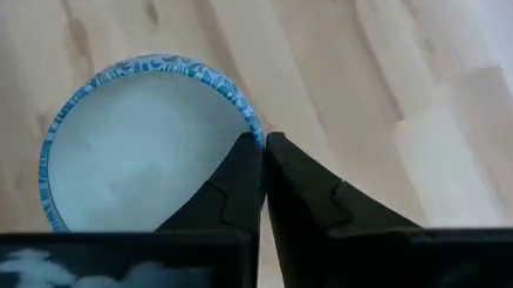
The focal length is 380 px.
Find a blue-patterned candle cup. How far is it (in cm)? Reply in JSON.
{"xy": [145, 130], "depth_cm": 10.6}
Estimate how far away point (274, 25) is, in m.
0.299
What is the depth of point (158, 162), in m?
0.108
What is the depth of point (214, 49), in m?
0.305
